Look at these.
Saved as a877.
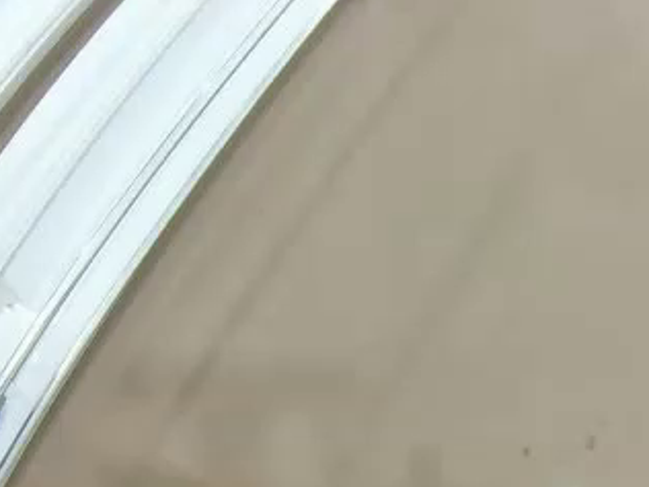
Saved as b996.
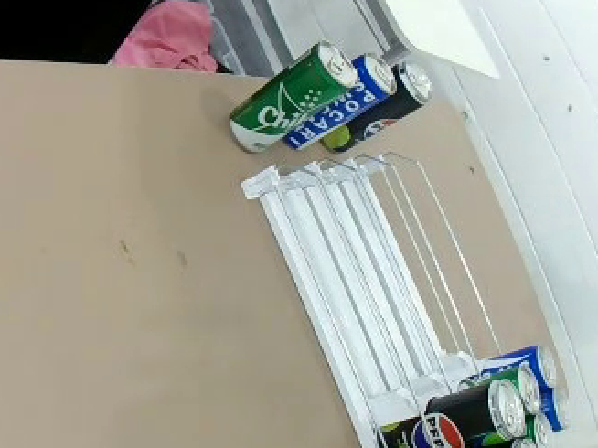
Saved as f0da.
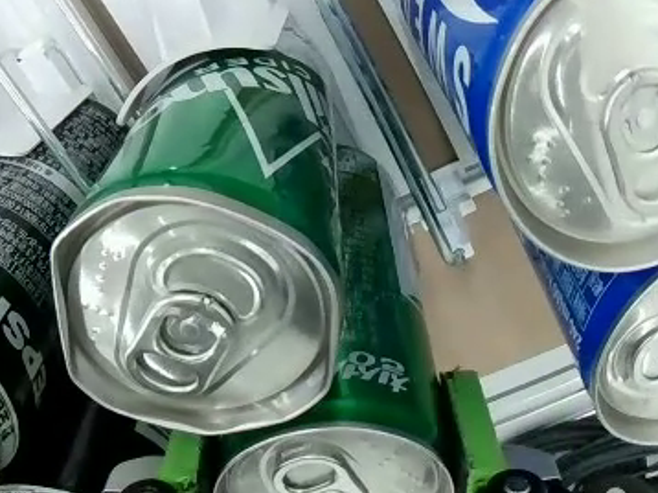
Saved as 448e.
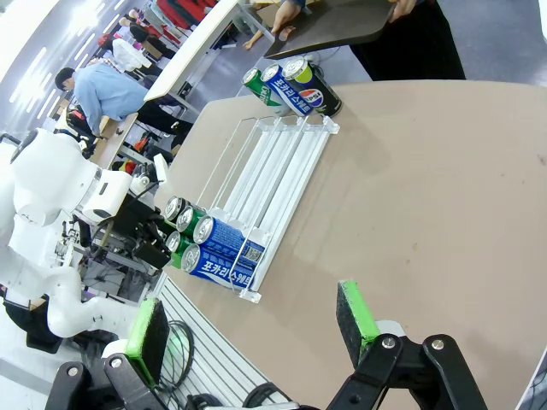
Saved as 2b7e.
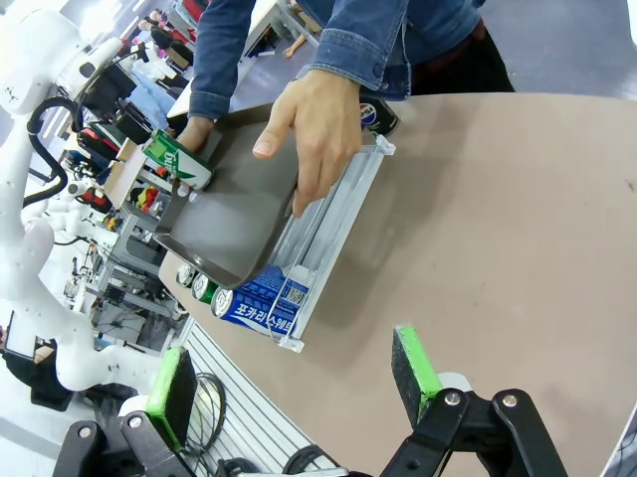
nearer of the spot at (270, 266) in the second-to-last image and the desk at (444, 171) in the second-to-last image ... the desk at (444, 171) in the second-to-last image
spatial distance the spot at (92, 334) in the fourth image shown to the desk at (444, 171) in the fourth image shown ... 363cm
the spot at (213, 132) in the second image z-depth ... 64cm
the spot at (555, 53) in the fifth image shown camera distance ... 138cm
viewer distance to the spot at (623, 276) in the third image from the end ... 11cm
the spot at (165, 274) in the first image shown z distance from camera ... 25cm
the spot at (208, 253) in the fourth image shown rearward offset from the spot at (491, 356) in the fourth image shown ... 23cm
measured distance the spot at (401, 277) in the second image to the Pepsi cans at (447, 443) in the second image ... 26cm
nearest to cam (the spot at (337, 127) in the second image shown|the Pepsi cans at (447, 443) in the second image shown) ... the Pepsi cans at (447, 443) in the second image shown
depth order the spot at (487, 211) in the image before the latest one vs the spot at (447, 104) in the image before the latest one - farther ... the spot at (447, 104) in the image before the latest one
